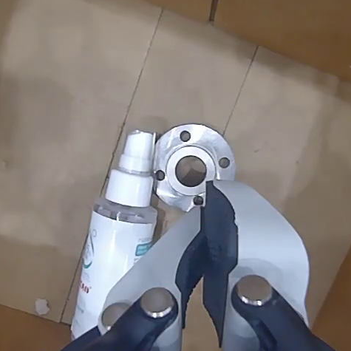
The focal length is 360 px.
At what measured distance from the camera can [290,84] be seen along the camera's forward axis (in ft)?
0.736

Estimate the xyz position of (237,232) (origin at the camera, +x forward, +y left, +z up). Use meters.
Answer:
(0.101, -0.017, -0.017)

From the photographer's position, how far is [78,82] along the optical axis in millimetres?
230

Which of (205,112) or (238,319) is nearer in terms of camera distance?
(238,319)

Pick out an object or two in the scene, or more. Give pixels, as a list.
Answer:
- metal ring (194, 169)

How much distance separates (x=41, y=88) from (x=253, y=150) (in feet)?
0.450

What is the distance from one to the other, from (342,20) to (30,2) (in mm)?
178

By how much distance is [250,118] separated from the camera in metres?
0.228

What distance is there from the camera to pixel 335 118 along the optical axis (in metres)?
0.225

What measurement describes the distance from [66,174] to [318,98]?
0.556 ft

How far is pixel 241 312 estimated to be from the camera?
0.081m

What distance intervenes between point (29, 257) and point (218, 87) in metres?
0.168

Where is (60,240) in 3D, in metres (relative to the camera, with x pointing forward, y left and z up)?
(0.242, 0.079, -0.044)

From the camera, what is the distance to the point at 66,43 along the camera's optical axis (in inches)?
8.96

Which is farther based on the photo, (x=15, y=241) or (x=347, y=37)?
(x=15, y=241)

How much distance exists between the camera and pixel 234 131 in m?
0.229

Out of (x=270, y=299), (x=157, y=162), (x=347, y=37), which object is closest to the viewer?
(x=270, y=299)

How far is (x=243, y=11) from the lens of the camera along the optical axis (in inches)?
7.19
